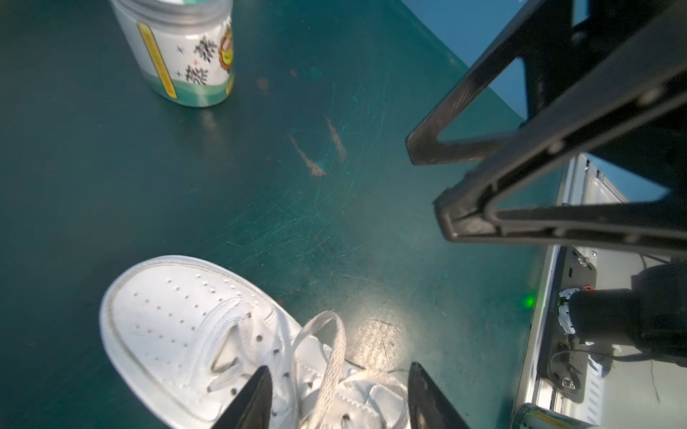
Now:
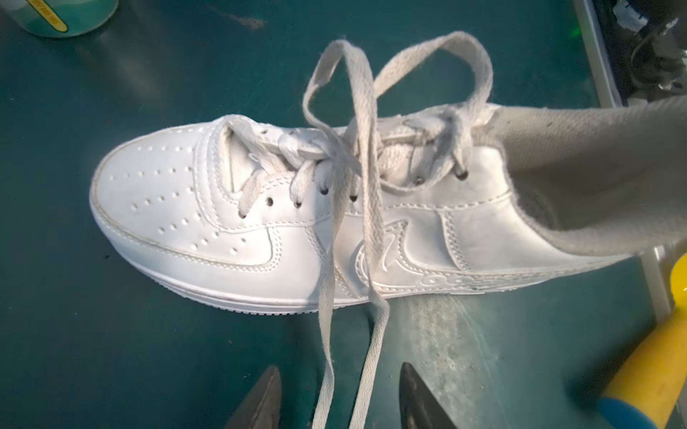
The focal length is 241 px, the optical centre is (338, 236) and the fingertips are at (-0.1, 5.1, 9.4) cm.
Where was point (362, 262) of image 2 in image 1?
out of view
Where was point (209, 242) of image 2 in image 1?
[175, 386]
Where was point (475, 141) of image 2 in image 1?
out of view
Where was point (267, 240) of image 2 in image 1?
[217, 411]
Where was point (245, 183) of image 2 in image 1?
[225, 368]
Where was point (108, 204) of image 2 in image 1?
[118, 312]
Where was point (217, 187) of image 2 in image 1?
[203, 362]
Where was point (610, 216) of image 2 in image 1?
out of view
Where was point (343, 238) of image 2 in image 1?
out of view
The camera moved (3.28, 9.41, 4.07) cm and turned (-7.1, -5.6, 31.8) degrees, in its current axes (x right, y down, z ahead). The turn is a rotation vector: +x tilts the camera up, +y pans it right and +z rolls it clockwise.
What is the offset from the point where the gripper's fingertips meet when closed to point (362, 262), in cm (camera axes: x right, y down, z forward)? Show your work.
In image 1: out of view, so can't triangulate
Estimated depth: about 11.0 cm
Right of the camera = (x - centre x) * depth / focal length = (362 - 338) * 11.0 / 241 = 1.1 cm
Down from the camera = (y - centre y) * depth / focal length = (262 - 236) * 11.0 / 241 = 1.2 cm
From the fingertips = (right, down, depth) - fingertips = (1.1, 1.2, 11.0) - (-0.1, 5.1, 9.4) = (1.2, -3.9, 1.6) cm
Would closing now pinch that exact spot? no
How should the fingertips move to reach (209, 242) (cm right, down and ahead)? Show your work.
In image 1: (175, 386)
Lens distortion: small
Corrected for the turn = (175, 386) rotated by (7.1, 5.6, -31.8) degrees = (299, 392)
Shift in y = 392 - 242 = 150 px
Pixels from centre = 392 - 236 = 156 px
Depth = (focal length * move down - pixels from centre * move ahead) / shift = (241 * 9.41 - 156 * 4.07) / 150 = (2267.81 - 634.92) / 150 = 1632.89 / 150 = 10.9 cm
Right of the camera = (x - centre x) * depth / focal length = (209 - 338) * 10.9 / 241 = -5.8 cm
Down from the camera = (y - centre y) * depth / focal length = (242 - 236) * 10.9 / 241 = 0.3 cm
From the fingertips = (right, down, depth) - fingertips = (-5.8, 0.3, 10.9) - (-0.1, 5.1, 9.4) = (-5.7, -4.8, 1.5) cm
Would closing now pinch that exact spot? no
